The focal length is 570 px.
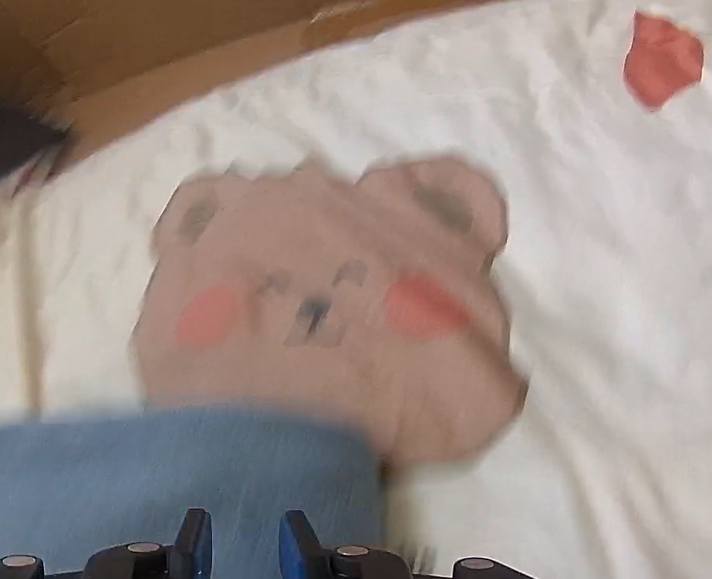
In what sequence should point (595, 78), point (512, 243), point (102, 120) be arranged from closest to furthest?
point (512, 243)
point (595, 78)
point (102, 120)

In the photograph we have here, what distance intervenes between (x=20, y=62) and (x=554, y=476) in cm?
61.3

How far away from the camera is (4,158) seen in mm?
465

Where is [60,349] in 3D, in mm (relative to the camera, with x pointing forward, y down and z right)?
(305, 31, -171)

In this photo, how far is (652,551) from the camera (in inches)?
6.13

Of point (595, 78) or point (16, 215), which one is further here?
point (16, 215)

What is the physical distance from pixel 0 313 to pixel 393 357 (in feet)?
0.931

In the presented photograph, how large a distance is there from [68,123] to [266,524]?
51.9 centimetres

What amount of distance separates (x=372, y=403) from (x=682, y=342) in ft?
0.409

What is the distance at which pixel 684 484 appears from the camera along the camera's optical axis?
0.164 m

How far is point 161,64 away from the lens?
50.8cm

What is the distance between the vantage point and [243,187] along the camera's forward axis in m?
0.319

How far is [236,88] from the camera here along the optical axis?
1.255ft

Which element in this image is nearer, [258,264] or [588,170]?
[588,170]

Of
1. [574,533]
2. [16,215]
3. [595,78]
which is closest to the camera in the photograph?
[574,533]

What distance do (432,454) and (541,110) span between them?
0.182m

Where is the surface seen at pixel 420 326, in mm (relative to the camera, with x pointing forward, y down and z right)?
(232, 14, 26)

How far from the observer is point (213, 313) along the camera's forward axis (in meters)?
0.277

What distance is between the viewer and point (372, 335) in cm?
23.9

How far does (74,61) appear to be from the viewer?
20.12 inches

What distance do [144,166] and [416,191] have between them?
7.93 inches

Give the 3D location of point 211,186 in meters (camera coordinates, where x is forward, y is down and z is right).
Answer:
(0.332, -0.062, -0.083)

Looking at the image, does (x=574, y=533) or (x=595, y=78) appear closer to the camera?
(x=574, y=533)
